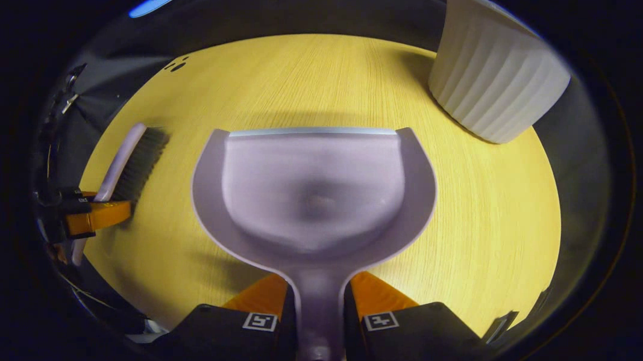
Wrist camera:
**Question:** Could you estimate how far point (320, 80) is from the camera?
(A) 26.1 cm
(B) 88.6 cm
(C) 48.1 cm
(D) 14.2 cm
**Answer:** (A)

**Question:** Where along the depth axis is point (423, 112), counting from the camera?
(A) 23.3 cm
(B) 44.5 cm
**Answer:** (A)

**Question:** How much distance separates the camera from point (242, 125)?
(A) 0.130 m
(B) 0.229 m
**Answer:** (B)

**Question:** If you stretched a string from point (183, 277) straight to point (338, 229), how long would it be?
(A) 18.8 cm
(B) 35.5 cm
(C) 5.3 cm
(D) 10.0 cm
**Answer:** (A)

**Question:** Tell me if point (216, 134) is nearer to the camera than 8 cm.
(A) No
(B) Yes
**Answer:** (A)

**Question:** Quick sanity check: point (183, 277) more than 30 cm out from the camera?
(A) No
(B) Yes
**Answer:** (A)

